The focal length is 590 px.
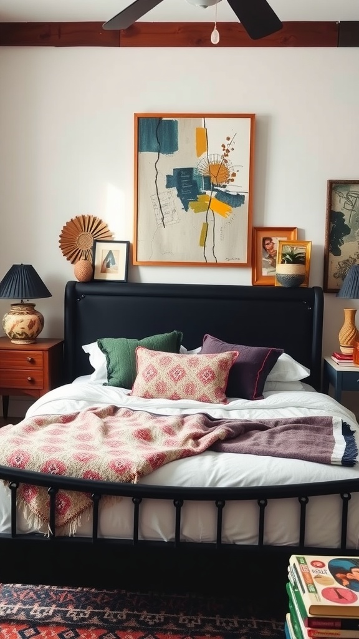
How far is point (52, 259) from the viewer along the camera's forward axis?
4117 mm

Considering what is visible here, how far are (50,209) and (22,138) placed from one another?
52cm

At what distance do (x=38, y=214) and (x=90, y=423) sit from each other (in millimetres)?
1999

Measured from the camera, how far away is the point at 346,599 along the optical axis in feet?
5.01

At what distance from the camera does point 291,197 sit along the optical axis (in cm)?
396

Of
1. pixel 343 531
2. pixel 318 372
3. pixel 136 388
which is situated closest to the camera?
pixel 343 531

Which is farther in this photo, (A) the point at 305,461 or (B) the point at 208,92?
(B) the point at 208,92

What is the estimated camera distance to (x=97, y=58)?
3.97 meters

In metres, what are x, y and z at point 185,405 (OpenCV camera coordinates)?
(0.03, 0.44, 2.99)

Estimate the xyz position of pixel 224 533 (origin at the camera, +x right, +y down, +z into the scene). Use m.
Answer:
(0.16, 0.75, 2.05)

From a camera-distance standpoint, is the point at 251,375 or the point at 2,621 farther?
the point at 251,375

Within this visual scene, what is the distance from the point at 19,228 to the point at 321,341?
222cm

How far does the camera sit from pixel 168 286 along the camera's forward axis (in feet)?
12.9

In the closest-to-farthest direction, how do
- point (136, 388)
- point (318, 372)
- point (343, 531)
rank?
point (343, 531) < point (136, 388) < point (318, 372)

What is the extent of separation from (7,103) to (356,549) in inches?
139

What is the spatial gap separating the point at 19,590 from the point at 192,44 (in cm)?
337

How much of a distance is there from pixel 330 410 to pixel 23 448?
1536 mm

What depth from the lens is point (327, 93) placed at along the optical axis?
12.7 feet

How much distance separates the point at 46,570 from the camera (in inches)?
81.0

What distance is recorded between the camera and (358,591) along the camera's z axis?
1.56 meters

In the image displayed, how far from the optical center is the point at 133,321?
3.93 meters

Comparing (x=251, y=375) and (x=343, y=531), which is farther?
(x=251, y=375)

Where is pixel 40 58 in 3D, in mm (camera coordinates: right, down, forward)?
(-945, -1774, 3996)
